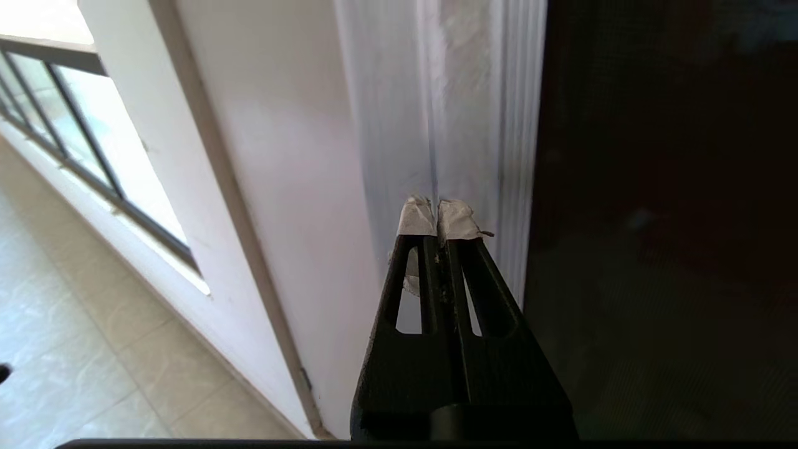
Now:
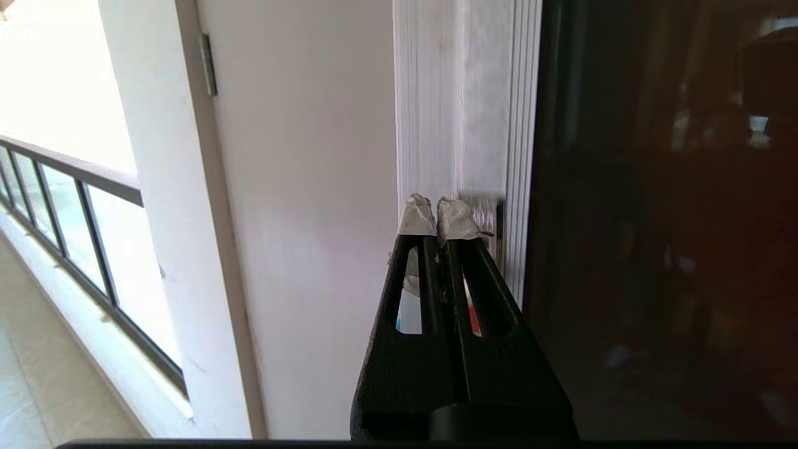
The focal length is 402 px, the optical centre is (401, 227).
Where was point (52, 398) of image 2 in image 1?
[88, 289]
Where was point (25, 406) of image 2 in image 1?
[67, 296]
